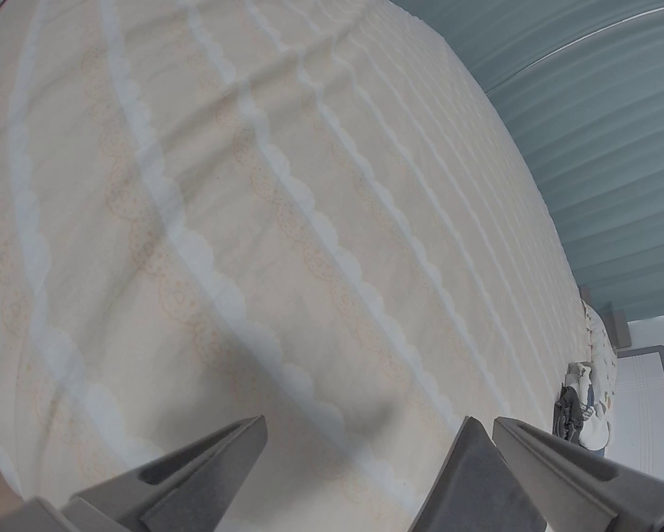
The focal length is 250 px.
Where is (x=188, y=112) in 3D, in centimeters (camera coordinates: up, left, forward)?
(9.8, 9.3, 13.7)

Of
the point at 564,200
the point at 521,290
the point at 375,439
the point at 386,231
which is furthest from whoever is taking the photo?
the point at 564,200

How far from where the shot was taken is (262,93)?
172 millimetres

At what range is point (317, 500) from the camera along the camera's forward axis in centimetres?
9.9

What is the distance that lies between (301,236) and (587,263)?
177.5 centimetres

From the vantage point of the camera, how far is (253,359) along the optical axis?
11.6cm

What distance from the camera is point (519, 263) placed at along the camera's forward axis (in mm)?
368

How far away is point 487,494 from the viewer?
5.47 inches

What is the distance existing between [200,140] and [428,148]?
26.3 cm

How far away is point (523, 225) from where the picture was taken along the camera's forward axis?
0.474 m

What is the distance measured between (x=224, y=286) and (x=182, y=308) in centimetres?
2.3

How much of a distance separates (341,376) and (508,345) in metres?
0.261

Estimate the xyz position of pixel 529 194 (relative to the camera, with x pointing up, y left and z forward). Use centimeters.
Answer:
(26.3, -63.1, 64.7)

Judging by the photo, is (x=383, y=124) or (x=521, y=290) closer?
(x=383, y=124)

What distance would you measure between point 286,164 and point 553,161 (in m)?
1.541

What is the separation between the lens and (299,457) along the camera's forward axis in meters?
0.107

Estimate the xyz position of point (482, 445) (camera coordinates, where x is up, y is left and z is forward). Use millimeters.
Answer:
(-160, -131, 158)

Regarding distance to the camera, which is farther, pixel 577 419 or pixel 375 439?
pixel 577 419

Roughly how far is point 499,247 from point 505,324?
12.6cm

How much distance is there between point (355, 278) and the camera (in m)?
0.166

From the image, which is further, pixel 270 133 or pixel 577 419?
pixel 577 419

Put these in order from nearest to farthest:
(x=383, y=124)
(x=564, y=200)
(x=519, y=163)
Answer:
(x=383, y=124)
(x=519, y=163)
(x=564, y=200)

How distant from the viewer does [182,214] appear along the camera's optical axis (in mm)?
121
